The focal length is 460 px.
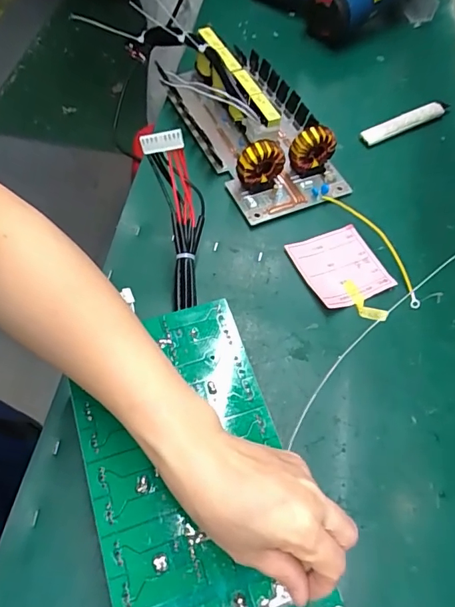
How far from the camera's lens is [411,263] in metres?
0.482

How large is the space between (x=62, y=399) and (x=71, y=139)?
135.4 centimetres

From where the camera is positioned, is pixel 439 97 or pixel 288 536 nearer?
pixel 288 536

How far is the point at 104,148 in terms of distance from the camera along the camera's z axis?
146.0cm

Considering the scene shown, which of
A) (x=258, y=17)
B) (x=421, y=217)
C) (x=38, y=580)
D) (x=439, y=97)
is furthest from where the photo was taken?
(x=258, y=17)

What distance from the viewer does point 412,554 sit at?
337 mm

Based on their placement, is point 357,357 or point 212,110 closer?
point 357,357

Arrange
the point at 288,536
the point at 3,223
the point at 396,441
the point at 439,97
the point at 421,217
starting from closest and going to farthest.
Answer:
the point at 288,536 → the point at 3,223 → the point at 396,441 → the point at 421,217 → the point at 439,97

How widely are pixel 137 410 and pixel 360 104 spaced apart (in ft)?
1.716

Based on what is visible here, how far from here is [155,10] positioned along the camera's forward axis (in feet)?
3.371

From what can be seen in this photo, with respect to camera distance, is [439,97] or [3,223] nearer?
[3,223]

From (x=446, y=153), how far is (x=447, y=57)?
0.184 m

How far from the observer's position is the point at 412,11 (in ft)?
2.256

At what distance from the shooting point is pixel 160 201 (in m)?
0.435

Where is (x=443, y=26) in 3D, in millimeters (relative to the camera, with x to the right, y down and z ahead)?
(331, -424, 699)

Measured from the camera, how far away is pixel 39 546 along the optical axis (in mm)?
328

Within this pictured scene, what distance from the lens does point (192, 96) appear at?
56.2cm

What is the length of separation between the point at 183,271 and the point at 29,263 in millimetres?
169

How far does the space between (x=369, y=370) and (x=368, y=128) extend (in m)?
0.320

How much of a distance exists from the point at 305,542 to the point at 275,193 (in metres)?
0.359

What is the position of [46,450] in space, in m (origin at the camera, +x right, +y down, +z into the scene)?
(-0.143, 0.116, 0.360)

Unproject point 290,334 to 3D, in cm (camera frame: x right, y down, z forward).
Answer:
(5.8, 2.9, 42.2)

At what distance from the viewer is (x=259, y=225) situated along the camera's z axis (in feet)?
1.596
